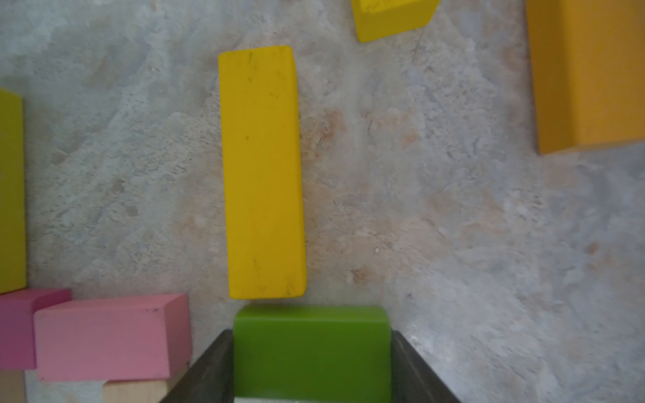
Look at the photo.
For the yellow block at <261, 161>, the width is 29 mm.
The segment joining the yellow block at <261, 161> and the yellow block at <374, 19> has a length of 62 mm.
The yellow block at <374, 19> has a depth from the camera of 79 mm.
